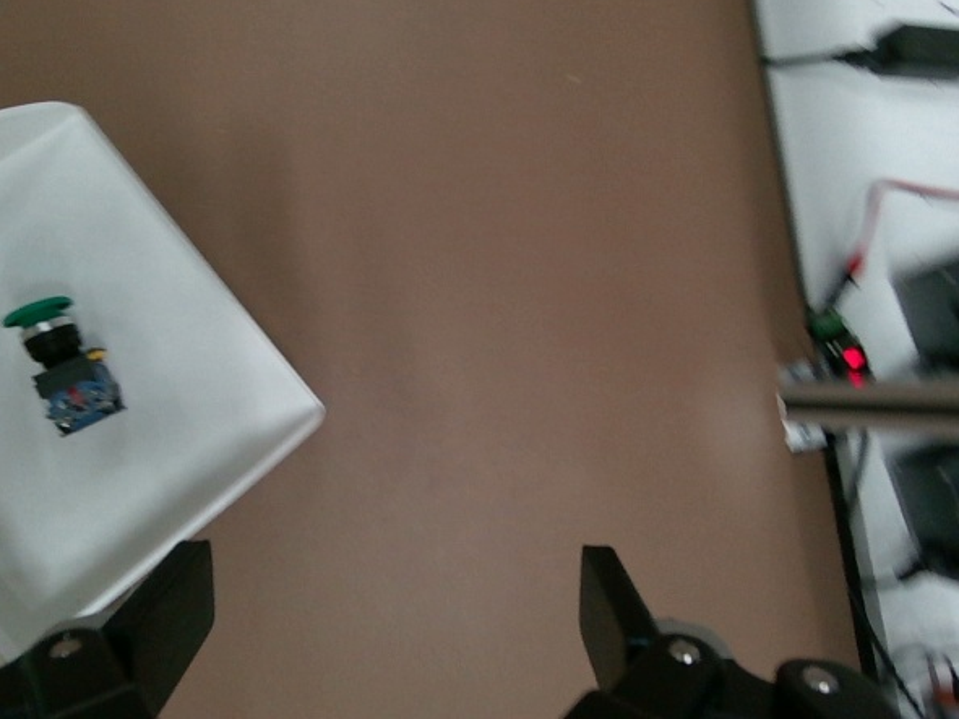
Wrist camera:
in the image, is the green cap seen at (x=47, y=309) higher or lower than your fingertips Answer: Higher.
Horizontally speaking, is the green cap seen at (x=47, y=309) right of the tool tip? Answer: Nope.
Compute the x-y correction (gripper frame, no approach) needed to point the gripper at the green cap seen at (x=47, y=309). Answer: 22.9 cm left, 4.8 cm up.
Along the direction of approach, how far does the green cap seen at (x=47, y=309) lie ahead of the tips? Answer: Around 22.5 cm.
